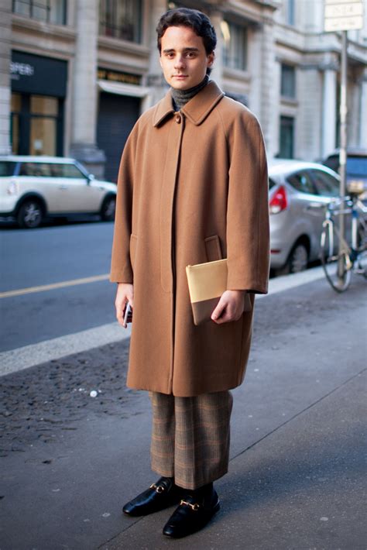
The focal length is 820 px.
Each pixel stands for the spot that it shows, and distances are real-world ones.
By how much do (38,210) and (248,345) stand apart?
14897 millimetres

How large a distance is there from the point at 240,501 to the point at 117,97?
26267mm

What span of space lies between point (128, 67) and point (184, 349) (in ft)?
87.4

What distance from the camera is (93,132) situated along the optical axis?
86.5 ft

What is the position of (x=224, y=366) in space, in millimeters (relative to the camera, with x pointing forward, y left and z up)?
(3143, -156, -349)

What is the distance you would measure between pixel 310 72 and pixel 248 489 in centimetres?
4124

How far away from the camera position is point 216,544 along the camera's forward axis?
305cm

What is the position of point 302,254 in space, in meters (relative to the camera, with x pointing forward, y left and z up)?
(10.39, -1.51, 0.26)

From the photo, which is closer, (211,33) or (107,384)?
(211,33)

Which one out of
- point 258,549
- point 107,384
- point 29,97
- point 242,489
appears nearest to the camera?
point 258,549

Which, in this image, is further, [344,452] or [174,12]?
[344,452]

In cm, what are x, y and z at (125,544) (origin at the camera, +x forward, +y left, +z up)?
(304, 21, -100)

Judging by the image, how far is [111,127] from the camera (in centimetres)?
2848

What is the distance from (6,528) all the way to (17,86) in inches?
873

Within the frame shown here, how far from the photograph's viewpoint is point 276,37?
38906mm

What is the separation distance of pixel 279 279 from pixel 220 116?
6.61 meters

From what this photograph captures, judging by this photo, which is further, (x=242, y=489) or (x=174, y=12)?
(x=242, y=489)

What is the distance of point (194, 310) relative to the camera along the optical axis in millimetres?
3018

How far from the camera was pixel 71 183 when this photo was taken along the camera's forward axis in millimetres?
18875

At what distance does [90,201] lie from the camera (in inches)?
761

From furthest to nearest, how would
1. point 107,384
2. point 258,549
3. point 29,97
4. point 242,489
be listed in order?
point 29,97
point 107,384
point 242,489
point 258,549

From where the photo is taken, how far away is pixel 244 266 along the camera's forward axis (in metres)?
3.01

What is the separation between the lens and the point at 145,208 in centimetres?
319
